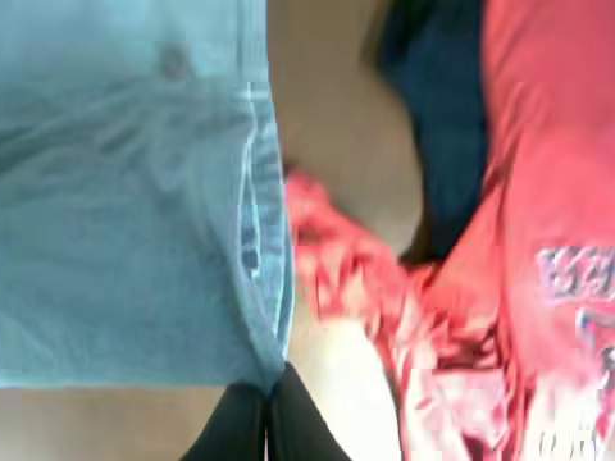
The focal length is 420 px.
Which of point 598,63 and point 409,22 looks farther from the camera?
point 598,63

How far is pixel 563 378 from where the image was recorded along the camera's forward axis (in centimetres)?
37.7

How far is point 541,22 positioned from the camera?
1.212 feet

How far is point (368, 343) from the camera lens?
39.2cm

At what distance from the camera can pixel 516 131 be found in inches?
14.43

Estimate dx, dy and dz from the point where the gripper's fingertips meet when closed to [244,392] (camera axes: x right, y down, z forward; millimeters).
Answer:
(-1, -5, -21)

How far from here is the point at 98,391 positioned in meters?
0.351

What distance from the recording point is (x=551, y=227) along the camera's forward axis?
37.9 centimetres

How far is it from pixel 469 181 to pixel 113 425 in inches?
14.97

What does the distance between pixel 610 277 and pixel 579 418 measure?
129 millimetres

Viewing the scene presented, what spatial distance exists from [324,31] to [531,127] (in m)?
0.192

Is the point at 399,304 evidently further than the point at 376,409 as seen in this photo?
No

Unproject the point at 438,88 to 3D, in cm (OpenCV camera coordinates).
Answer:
(10.7, -11.7, 35.5)

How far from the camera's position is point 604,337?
396 millimetres

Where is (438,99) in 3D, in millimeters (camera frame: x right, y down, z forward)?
(108, -109, 358)

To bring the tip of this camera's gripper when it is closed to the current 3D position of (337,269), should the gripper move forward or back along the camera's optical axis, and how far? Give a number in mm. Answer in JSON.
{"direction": "forward", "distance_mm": 259}

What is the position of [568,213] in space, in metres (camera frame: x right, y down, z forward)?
(0.224, -0.015, 0.382)

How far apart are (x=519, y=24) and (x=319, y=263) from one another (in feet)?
0.861

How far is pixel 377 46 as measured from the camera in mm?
365

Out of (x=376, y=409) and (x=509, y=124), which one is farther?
(x=376, y=409)

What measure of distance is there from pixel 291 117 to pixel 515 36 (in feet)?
0.659

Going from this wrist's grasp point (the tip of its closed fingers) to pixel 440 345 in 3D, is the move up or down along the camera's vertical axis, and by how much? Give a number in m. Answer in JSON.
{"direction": "down", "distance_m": 0.064}

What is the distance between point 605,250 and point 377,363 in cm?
22.3

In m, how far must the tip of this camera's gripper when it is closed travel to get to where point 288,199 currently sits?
0.265

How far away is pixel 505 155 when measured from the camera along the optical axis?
1.198ft
